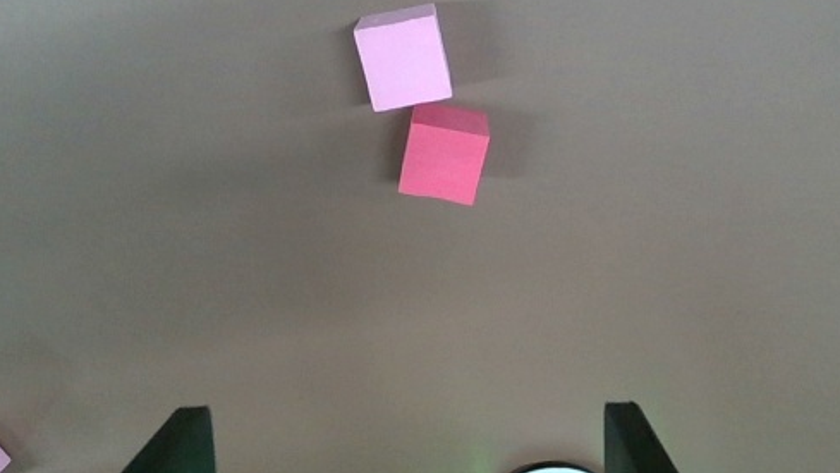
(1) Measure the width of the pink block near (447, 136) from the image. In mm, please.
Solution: ~60 millimetres
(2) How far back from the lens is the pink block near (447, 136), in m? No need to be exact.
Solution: ~0.50 metres
